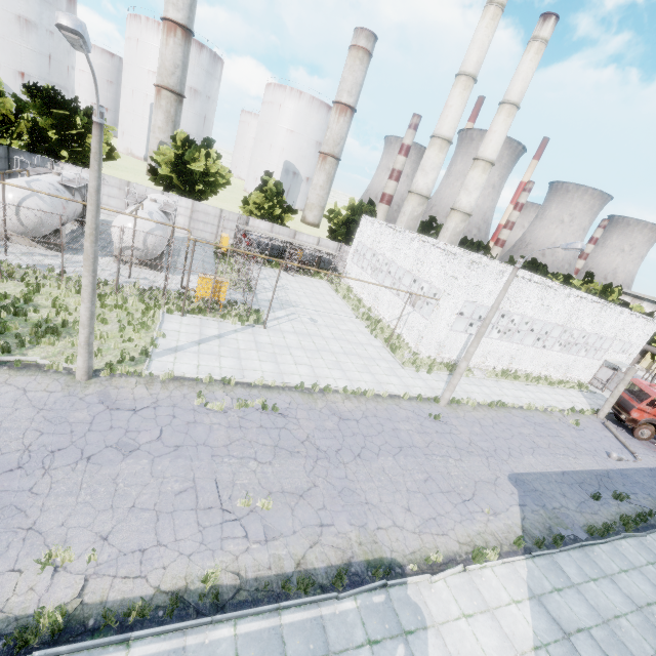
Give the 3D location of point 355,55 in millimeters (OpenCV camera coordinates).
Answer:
(5900, -59115, 71250)

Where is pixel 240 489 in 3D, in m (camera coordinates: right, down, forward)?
(-2.69, 4.96, 10.07)

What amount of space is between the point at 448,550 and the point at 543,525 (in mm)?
5306

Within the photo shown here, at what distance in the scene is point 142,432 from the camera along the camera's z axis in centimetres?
1080

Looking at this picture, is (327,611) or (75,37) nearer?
(75,37)

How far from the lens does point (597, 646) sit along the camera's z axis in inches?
362

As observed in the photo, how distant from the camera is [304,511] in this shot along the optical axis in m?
10.1

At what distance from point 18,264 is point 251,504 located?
61.3ft

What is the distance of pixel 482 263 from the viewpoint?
2242 centimetres

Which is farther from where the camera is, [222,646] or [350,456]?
[350,456]

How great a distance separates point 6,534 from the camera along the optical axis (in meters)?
7.23

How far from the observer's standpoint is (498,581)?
10062mm

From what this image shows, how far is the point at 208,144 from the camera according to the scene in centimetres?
3703

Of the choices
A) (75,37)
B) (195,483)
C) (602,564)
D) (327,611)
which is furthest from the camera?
(602,564)

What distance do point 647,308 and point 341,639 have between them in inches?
2653

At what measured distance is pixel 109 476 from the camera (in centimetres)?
914

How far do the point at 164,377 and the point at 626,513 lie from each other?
21.9 metres

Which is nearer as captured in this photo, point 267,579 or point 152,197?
point 267,579

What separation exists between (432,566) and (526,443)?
38.6 ft

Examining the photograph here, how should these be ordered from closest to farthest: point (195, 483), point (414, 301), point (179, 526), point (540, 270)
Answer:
point (179, 526) → point (195, 483) → point (414, 301) → point (540, 270)

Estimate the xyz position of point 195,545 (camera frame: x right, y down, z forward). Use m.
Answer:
(-3.34, 5.48, 8.25)

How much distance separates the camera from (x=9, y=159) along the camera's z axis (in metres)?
28.9

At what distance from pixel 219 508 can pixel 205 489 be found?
2.45ft
